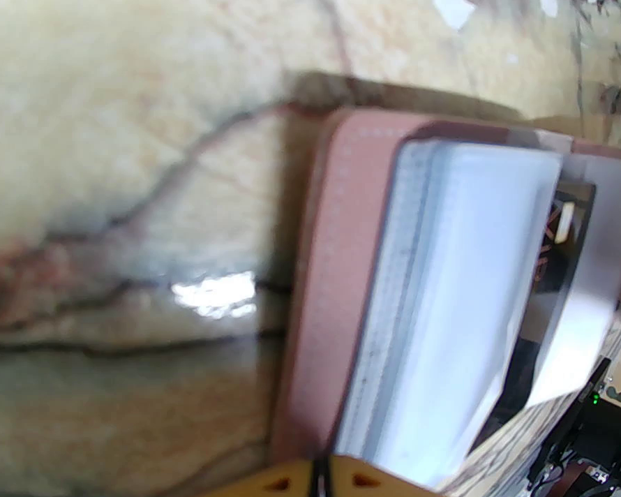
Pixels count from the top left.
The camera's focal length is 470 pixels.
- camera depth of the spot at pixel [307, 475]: 7.9 centimetres
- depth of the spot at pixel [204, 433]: 7.3 centimetres
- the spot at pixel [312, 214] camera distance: 6.8 centimetres
